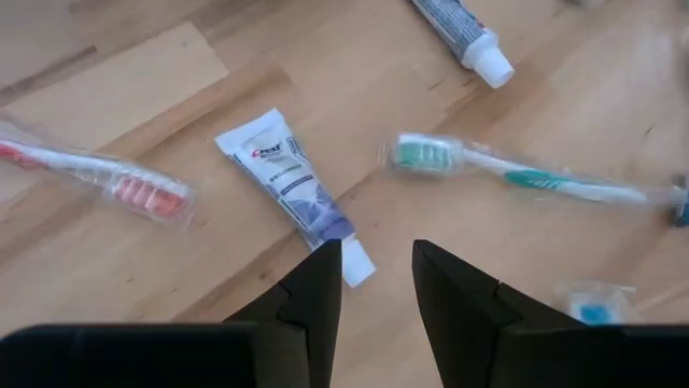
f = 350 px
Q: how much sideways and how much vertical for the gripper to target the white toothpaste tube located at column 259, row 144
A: Left: 5.5 cm, up: 2.0 cm.
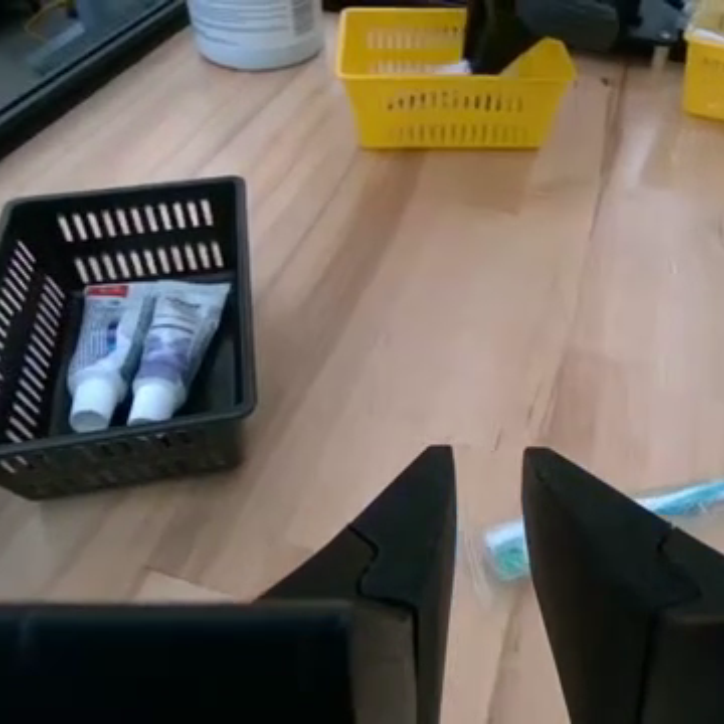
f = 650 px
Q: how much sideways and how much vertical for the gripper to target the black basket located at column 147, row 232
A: Left: 15.6 cm, up: 0.8 cm.
